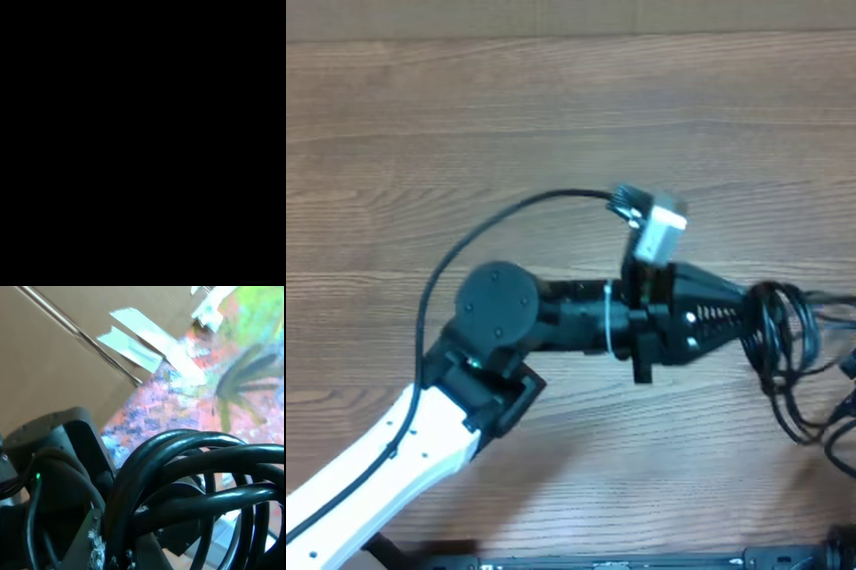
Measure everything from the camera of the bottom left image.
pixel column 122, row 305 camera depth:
27.4 inches
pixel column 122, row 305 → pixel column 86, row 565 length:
28.3 inches
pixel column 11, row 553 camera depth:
8.8 inches
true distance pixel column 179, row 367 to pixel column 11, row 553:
26.6 inches
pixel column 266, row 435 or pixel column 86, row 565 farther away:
pixel column 266, row 435
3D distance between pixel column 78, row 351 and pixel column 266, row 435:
25.2 inches
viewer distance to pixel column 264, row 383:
34.5 inches
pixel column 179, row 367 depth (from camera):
31.7 inches
